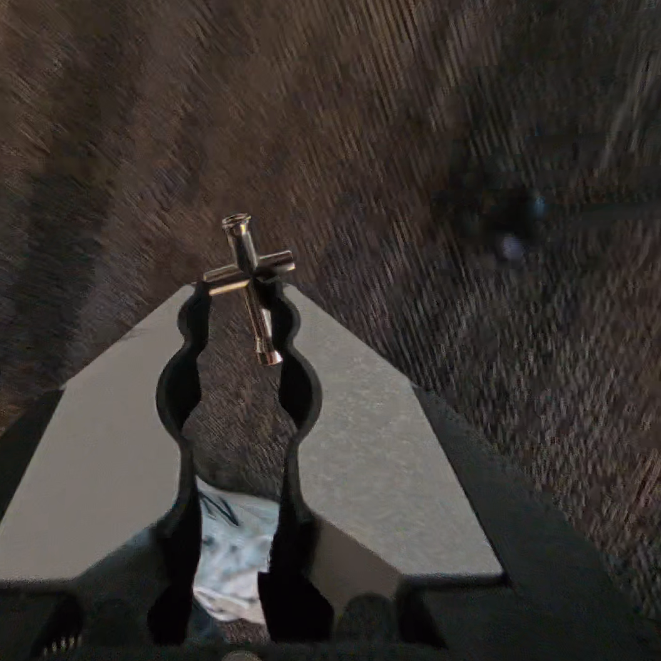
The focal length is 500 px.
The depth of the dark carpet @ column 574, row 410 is 18.9 inches.
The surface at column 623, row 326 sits 18.5 inches from the camera.
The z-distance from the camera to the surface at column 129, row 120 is 18.9 inches.
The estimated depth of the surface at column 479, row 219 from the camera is 18.3 inches.
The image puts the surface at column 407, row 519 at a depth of 2.9 inches.
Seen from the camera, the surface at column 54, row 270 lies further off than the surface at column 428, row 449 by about 16.5 inches.
